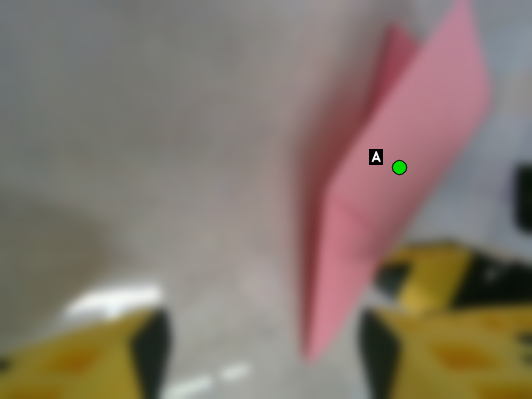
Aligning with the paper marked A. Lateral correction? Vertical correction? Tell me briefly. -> Roughly 0.087 m right and 0.001 m up.
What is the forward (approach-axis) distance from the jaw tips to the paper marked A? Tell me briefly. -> 0.125 m ahead.
